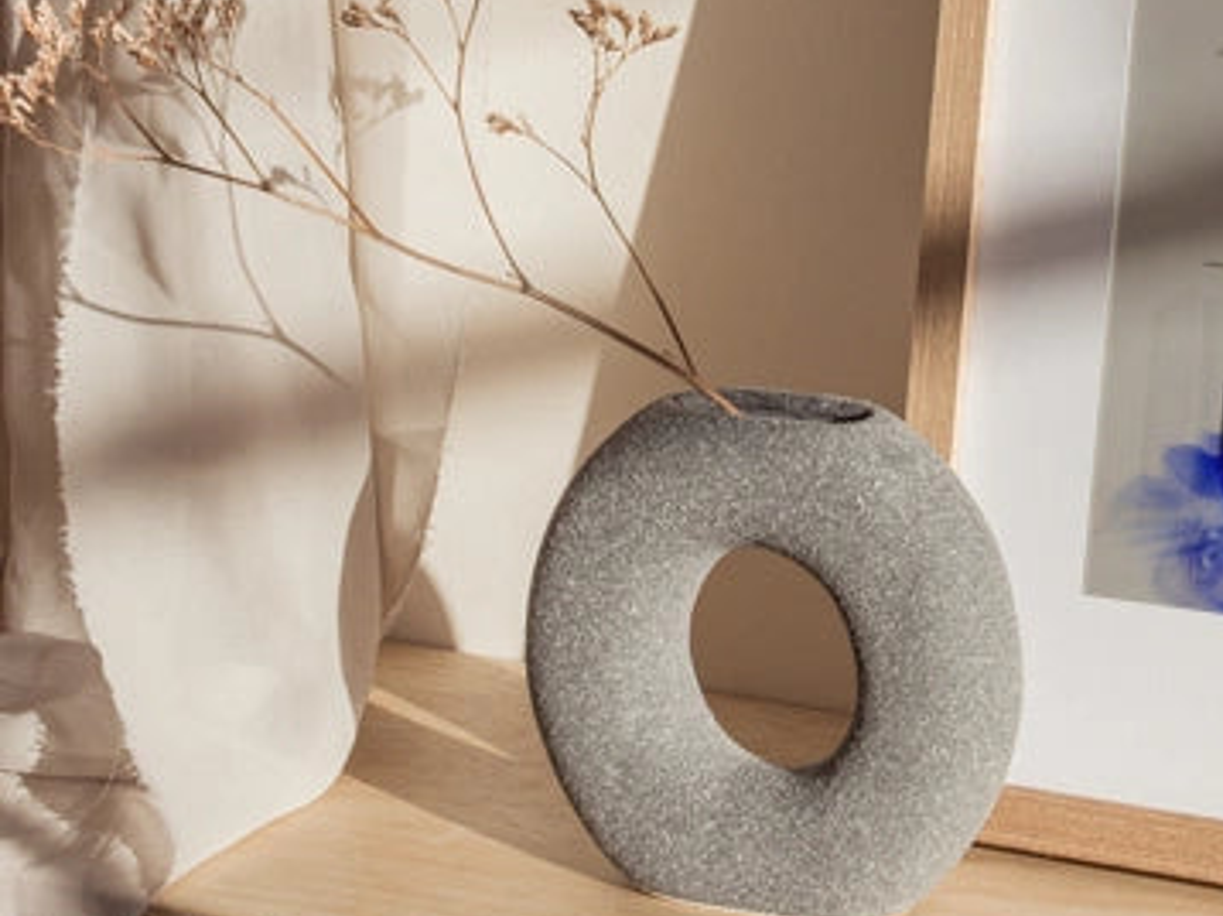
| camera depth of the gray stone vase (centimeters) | 132 |
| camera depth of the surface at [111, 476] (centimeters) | 143 |
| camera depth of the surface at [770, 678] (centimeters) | 149 |
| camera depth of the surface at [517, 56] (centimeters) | 152 |
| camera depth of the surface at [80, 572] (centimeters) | 142 |
